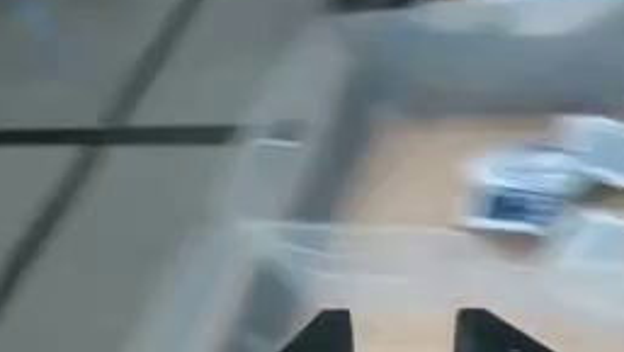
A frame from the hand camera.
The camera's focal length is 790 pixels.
Point (484, 127) sits 17 inches from the camera.
Point (214, 241) appears at a camera distance of 14 inches.
Point (178, 234) sits deeper in the scene than point (387, 263), by 57 inches.
From the viewpoint of this photo, point (100, 1) is 113 inches away.
The real-world distance between point (98, 265) and point (484, 127) is approximately 61 inches.
Between point (214, 241) and point (178, 234), the distance is 59 inches.
Measured from the camera, point (98, 265) is 73 inches away.
Taking depth into account, point (557, 144) and point (100, 1) are 106 inches apart.
